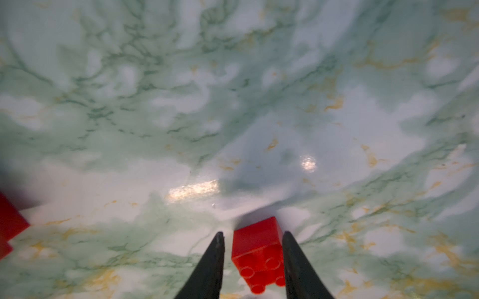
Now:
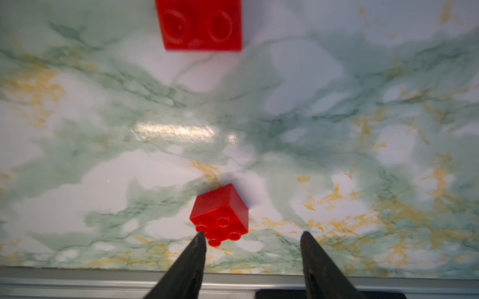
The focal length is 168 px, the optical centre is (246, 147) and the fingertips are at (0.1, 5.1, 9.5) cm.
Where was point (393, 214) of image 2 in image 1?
[416, 288]
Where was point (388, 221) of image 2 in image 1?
[416, 294]
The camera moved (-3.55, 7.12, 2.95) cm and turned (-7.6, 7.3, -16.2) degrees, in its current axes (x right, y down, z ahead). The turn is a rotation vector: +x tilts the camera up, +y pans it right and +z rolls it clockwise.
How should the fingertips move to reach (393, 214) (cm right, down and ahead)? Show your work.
In image 1: (416, 288)
Lens distortion: small
With the camera's turn undone = (416, 288) rotated by (7.6, -7.3, 16.2) degrees = (331, 274)
Parallax in x = 331 - 393 = -62 px
Pixels from centre = 331 - 246 = 85 px
Depth = (focal length · move right - pixels from centre · move ahead) / parallax = (168 · (-3.55) - 85 · 2.95) / (-62) = (-596.4 - 250.75) / (-62) = -847.15 / (-62) = 13.7 cm
Right of the camera ≈ 11.9 cm
Down from the camera ≈ 5.1 cm
Offset = (right, down, depth) - fingertips = (11.9, 5.1, 13.7) - (0.1, 5.1, 9.5) = (11.8, 0.0, 4.2) cm
Is that point where the fingertips would close? no
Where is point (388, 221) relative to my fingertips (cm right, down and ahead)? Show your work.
In image 1: (416, 294)
Lens distortion: small
With the camera's turn undone = (416, 294) rotated by (7.6, -7.3, 16.2) degrees = (329, 278)
Parallax in x = 329 - 388 = -59 px
Pixels from centre = 329 - 246 = 83 px
Depth = (focal length · move right - pixels from centre · move ahead) / parallax = (168 · (-3.55) - 83 · 2.95) / (-59) = (-596.4 - 244.85) / (-59) = -841.25 / (-59) = 14.3 cm
Right of the camera ≈ 12.1 cm
Down from the camera ≈ 5.9 cm
Offset = (right, down, depth) - fingertips = (12.1, 5.9, 14.3) - (0.1, 5.1, 9.5) = (12.0, 0.8, 4.8) cm
Is that point where the fingertips would close? no
